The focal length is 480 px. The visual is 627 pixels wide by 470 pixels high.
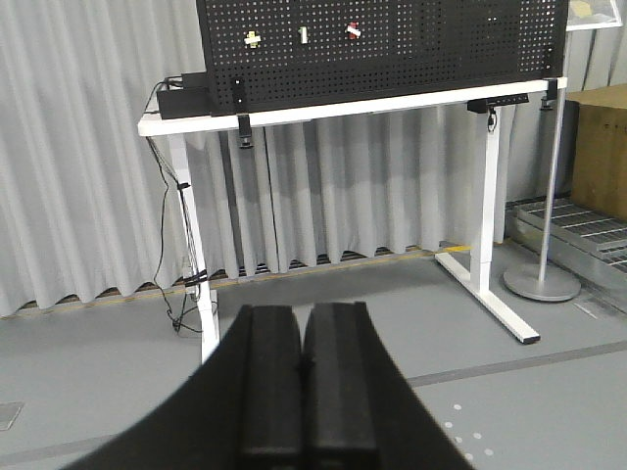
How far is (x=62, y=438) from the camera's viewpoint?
4.486 ft

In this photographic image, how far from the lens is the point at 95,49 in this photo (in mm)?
1748

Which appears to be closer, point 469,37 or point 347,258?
point 469,37

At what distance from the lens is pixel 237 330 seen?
9.9 centimetres

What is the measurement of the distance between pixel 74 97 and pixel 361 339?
192.1 centimetres

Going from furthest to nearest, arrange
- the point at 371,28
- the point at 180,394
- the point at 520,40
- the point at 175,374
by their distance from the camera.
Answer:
the point at 175,374 → the point at 520,40 → the point at 371,28 → the point at 180,394

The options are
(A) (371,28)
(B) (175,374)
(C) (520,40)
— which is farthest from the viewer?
(B) (175,374)

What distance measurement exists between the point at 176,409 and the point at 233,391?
11 mm

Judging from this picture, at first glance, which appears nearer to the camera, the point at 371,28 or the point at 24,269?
the point at 371,28

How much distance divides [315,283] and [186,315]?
55.4 cm

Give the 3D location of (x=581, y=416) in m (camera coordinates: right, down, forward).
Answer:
(0.747, 0.544, 1.303)

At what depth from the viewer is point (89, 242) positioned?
1999 millimetres

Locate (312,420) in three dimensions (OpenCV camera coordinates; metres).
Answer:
(0.002, 0.033, 0.078)

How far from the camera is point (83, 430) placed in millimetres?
1389

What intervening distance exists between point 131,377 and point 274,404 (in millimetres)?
1687

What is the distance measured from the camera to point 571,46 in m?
2.210

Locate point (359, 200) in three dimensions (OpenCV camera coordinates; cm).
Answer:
(24.8, -5.9, 211.4)

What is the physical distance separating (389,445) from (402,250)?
7.211ft

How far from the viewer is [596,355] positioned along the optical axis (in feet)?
4.984

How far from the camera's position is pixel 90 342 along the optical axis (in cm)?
179.9

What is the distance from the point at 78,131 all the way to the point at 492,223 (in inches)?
61.90

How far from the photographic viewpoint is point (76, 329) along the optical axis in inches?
74.33

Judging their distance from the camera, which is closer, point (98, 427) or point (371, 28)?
point (371, 28)
